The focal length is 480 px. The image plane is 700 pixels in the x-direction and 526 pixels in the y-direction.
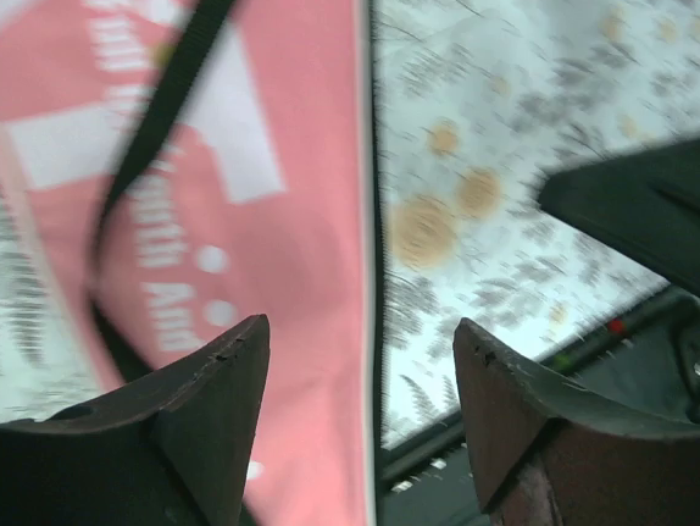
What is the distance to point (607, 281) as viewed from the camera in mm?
312

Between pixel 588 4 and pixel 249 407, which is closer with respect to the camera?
pixel 249 407

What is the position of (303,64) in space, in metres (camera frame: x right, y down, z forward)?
(-0.021, -0.089, 0.214)

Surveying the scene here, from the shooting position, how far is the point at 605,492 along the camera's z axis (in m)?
0.055

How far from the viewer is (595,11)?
0.288 metres

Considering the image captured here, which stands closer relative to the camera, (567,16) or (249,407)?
(249,407)

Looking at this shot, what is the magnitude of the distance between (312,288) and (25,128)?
5.29 inches

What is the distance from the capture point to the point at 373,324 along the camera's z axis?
0.254 m

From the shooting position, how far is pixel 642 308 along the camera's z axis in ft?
1.065

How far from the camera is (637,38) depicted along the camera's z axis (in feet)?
0.980

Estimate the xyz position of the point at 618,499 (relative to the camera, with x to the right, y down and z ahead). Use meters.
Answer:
(0.031, 0.027, 0.053)

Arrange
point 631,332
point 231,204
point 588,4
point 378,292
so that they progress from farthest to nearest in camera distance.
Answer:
1. point 631,332
2. point 588,4
3. point 378,292
4. point 231,204

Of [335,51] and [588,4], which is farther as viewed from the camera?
[588,4]

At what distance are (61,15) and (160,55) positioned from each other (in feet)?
0.127

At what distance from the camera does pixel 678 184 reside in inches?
5.71

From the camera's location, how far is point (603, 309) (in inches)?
12.33

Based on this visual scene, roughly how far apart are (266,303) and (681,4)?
331mm

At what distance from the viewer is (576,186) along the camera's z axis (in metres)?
0.157

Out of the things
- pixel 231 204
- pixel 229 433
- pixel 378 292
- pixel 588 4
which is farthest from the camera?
pixel 588 4

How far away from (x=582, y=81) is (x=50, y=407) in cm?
34.4

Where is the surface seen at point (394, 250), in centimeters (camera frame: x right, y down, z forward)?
(2.5, -0.7, 26.6)

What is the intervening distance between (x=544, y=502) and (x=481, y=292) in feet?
0.715

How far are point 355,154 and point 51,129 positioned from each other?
128mm
